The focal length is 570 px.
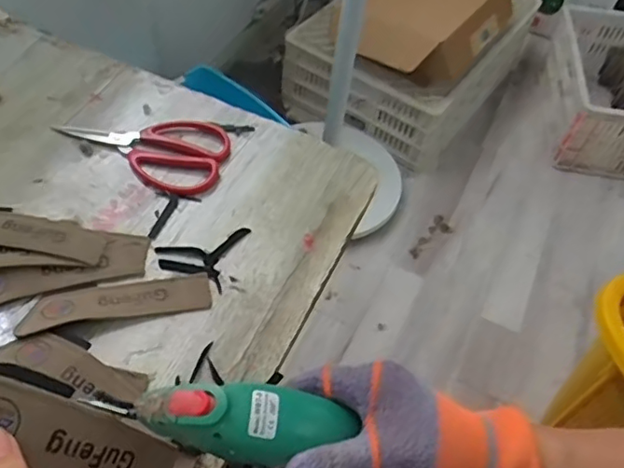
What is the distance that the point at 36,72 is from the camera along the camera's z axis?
26.32 inches

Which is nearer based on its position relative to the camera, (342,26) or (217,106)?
(217,106)

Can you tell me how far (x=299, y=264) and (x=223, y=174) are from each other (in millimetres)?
133

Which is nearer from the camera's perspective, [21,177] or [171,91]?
[21,177]

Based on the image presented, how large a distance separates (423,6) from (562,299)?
68.8 cm

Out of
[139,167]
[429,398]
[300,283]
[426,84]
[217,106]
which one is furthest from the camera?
[426,84]

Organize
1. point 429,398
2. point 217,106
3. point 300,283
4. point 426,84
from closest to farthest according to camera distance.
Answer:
point 429,398, point 300,283, point 217,106, point 426,84

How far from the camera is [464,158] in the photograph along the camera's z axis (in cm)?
132.8

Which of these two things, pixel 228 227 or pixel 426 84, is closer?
pixel 228 227

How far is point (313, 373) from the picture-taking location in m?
0.348

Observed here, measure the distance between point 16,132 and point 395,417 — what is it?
0.509 metres

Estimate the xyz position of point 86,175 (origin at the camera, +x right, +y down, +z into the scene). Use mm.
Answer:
(-232, -60, 575)

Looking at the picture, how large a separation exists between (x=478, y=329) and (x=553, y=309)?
0.596 feet

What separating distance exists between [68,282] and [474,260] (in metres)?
0.913

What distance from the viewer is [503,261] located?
4.008 feet

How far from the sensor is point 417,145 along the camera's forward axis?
51.90 inches

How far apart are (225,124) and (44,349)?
1.011 ft

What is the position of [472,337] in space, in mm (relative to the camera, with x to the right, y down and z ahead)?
(306, 197, 1102)

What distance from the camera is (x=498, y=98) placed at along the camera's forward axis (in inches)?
53.99

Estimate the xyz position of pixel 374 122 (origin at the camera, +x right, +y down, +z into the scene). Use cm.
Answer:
(14.6, -26.1, 134.3)

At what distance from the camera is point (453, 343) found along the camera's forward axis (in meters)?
1.096

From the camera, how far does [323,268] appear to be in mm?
531

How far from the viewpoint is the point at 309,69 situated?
137.3cm
